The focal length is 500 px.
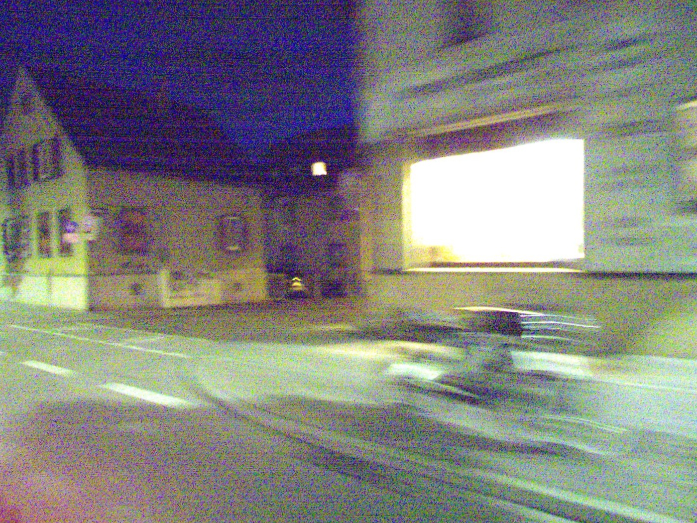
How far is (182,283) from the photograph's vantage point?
18.9 metres

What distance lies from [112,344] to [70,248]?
9304mm

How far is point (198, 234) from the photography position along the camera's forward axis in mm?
20409

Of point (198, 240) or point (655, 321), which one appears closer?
point (655, 321)

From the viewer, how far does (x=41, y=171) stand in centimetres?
1872

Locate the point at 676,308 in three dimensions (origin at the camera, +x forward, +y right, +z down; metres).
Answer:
(7.05, 4.29, 0.61)

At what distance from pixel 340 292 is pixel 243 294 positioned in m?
9.95

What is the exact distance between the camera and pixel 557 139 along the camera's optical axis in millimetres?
8032

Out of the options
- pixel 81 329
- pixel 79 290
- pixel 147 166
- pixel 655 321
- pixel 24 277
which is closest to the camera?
pixel 655 321

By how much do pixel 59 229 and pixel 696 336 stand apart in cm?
1841

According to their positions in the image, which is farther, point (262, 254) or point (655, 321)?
point (262, 254)

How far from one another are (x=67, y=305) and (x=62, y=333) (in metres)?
6.60

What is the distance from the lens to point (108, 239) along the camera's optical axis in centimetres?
1711

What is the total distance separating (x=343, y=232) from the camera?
3091 cm

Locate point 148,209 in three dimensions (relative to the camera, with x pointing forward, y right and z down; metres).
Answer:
(18.49, -7.77, -1.95)

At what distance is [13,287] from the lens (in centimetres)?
2023

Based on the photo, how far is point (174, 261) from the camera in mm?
19379

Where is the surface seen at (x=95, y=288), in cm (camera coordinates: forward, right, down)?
(1663, -893, 93)

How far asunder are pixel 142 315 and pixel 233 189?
7488 mm

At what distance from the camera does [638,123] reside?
286 inches

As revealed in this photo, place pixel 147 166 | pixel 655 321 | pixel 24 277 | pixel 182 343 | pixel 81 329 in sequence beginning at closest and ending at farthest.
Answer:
pixel 655 321
pixel 182 343
pixel 81 329
pixel 147 166
pixel 24 277

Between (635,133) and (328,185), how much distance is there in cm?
2509

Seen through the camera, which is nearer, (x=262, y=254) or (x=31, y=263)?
(x=31, y=263)
